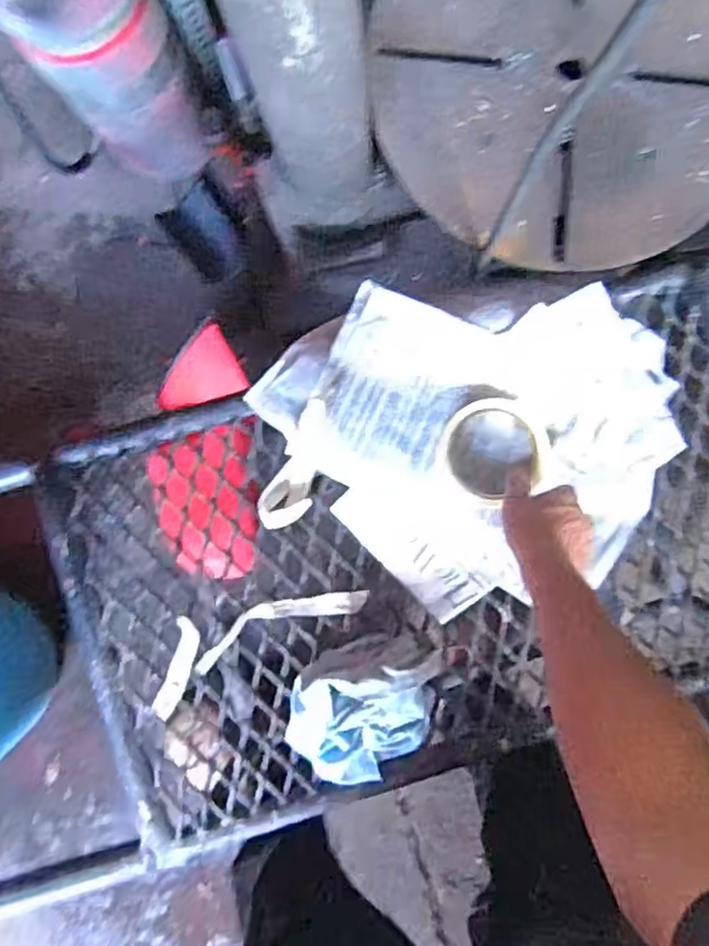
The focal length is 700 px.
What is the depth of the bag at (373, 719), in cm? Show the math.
Endpoints: (289, 706), (433, 706)
Actual span ≈ 12.7 cm
Span in the image = 433 − 289 = 144 px
Depth = focal length × actual span / span in the image = 700 × 12.7 / 144 = 61.7 cm
